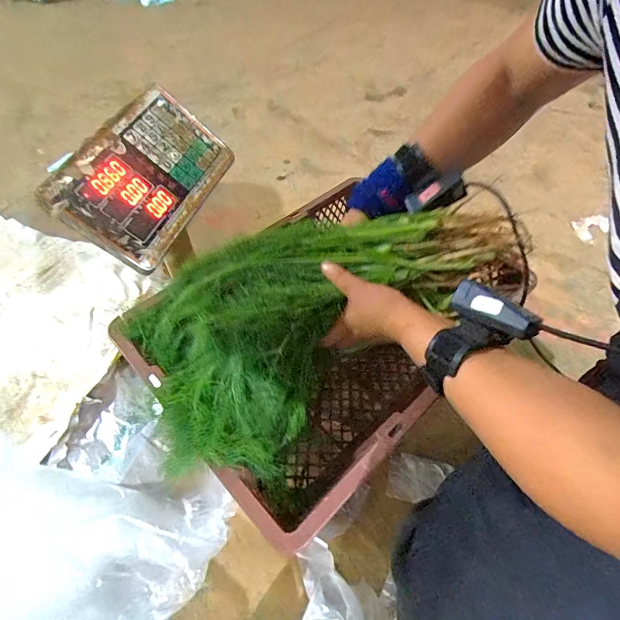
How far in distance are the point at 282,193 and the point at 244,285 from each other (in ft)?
2.251

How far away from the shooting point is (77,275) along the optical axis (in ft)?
2.679

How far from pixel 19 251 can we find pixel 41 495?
0.591 metres

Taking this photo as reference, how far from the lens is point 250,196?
1.000m

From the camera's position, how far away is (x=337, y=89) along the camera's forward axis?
150.6cm

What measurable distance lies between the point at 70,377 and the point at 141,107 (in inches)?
18.48

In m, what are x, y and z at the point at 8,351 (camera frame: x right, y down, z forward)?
(-0.563, 0.077, 0.694)

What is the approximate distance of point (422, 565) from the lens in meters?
0.279

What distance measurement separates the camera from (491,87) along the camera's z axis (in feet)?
1.276

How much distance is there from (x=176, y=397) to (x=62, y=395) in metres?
0.384

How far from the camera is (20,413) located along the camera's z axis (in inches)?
24.23

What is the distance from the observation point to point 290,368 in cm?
41.4

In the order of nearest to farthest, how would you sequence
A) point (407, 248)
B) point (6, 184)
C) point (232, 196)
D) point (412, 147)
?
point (407, 248), point (412, 147), point (232, 196), point (6, 184)

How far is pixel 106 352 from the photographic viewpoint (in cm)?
69.4

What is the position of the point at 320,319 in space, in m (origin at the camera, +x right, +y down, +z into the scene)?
(0.012, 0.010, 0.410)

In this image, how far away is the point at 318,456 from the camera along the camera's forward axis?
50.8 cm

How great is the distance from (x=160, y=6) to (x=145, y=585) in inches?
100.72

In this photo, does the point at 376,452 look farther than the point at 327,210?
No

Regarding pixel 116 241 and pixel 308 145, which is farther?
pixel 308 145

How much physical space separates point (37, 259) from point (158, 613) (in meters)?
0.770

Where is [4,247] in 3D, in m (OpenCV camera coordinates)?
(-0.709, -0.146, 0.862)

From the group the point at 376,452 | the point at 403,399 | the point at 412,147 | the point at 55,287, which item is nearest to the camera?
the point at 376,452

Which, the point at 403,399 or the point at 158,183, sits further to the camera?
the point at 403,399
